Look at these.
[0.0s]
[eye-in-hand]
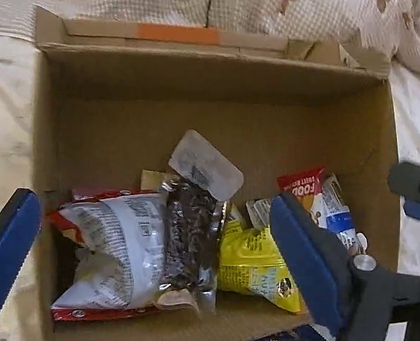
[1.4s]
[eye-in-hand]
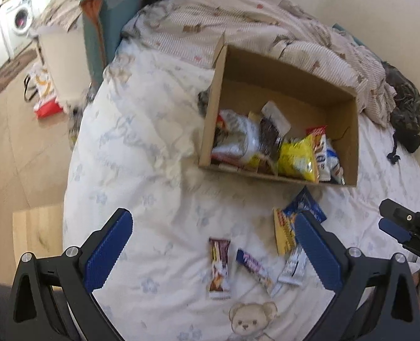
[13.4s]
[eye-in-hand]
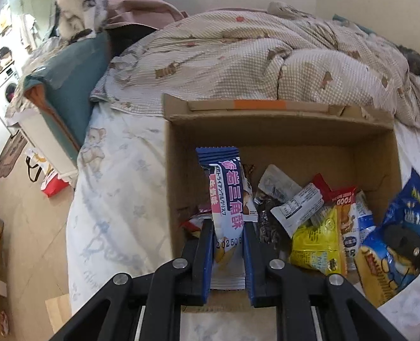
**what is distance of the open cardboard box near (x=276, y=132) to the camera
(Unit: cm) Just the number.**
21.2

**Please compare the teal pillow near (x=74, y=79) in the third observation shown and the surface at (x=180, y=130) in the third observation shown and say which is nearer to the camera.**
surface at (x=180, y=130) in the third observation shown

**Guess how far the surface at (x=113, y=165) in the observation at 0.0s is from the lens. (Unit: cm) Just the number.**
26.4

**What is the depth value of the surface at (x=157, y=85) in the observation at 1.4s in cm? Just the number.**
40.0

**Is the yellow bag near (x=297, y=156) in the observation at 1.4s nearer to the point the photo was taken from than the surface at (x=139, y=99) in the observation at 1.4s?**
yes

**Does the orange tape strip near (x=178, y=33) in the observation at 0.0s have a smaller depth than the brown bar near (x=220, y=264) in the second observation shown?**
no

